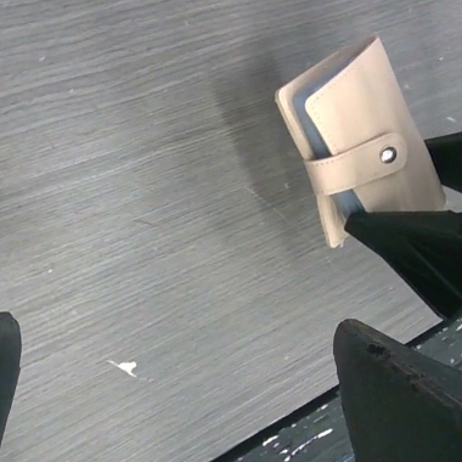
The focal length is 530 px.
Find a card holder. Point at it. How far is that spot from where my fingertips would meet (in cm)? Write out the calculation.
Where the fingertips would meet: pixel (174, 322), depth ~ 14.9 cm
Card holder: pixel (362, 135), depth ~ 28.3 cm
Forward = object depth - fingertip depth = 28.3 - 14.9 = 13.4 cm
Right of the fingertips ~ 9.9 cm
Down from the fingertips ~ -8.5 cm
Total distance = sqrt(forward**2 + right**2 + down**2) = sqrt(13.4**2 + 9.9**2 + (-8.5)**2) = 18.7 cm
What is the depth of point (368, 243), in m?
0.305
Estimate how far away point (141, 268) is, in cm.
33.2
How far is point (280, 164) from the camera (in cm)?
36.7
